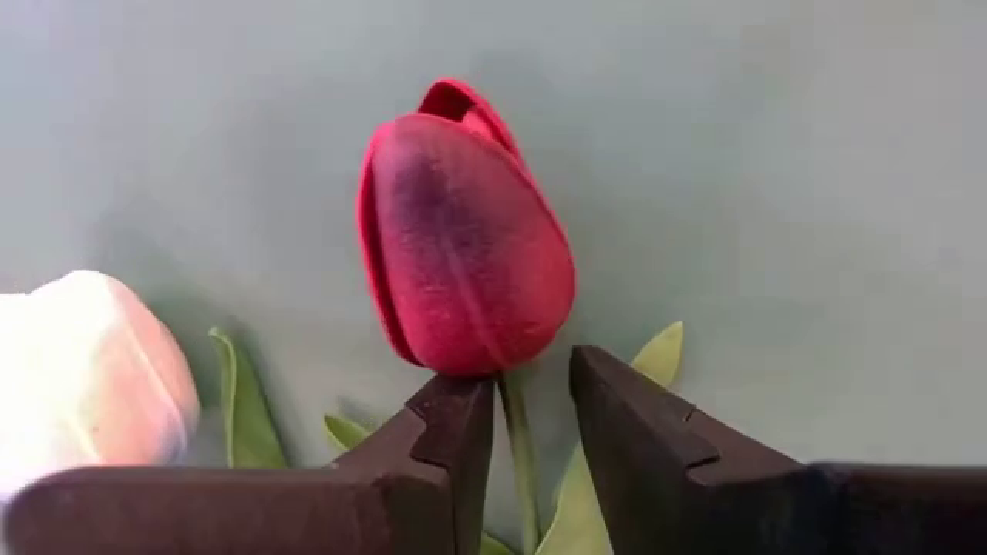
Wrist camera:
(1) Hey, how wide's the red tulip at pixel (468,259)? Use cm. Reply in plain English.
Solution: The red tulip at pixel (468,259) is approximately 2.9 centimetres in width.
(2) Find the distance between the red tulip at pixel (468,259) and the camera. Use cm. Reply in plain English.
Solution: From where the picture was taken, the red tulip at pixel (468,259) is about 7.1 centimetres away.
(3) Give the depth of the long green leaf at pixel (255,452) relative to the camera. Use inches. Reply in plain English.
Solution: The estimated depth of the long green leaf at pixel (255,452) from the camera is 4.4 inches.
